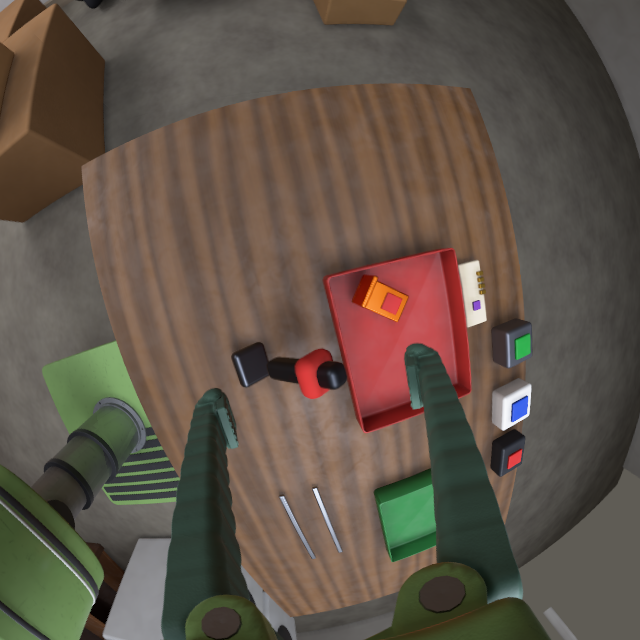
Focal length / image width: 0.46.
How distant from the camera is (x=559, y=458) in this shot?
1.79 m

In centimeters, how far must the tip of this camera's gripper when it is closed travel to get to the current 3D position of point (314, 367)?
10.7

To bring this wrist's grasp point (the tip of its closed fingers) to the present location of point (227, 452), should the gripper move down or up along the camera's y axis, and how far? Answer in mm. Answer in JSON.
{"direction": "down", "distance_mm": 194}

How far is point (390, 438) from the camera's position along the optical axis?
1.762ft

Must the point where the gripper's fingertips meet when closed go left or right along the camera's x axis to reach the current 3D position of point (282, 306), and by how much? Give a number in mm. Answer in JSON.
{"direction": "left", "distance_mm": 58}

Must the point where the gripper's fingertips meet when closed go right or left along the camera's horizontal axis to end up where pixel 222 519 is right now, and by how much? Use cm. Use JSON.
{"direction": "left", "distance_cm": 3.3}

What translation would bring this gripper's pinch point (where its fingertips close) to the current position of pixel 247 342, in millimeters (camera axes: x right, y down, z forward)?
(-116, -20, 240)

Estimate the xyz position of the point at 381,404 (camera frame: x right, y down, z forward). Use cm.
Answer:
(11.3, 15.5, 51.6)

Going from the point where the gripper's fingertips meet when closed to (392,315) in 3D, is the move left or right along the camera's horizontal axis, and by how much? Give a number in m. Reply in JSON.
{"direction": "right", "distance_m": 0.122}

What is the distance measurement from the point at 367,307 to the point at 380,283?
0.04 meters

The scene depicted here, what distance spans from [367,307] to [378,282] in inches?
1.75

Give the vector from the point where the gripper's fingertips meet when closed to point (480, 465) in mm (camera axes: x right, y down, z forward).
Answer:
(52, -10, -151)

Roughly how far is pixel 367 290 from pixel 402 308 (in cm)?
10.1

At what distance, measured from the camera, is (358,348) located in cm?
49.1

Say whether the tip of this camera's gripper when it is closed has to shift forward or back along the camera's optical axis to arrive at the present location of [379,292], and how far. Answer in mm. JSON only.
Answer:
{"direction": "forward", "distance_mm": 243}

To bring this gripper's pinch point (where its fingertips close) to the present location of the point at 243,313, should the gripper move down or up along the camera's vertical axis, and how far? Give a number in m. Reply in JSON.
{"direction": "up", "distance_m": 0.067}

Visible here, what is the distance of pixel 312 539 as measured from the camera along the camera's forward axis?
56.7 cm

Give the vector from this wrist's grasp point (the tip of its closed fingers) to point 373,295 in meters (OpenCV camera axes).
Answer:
(0.088, -0.096, 0.242)

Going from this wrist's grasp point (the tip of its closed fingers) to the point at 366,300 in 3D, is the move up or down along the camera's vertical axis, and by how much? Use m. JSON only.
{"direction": "up", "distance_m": 0.084}

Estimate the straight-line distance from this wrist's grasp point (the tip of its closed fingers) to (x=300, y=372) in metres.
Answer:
0.11
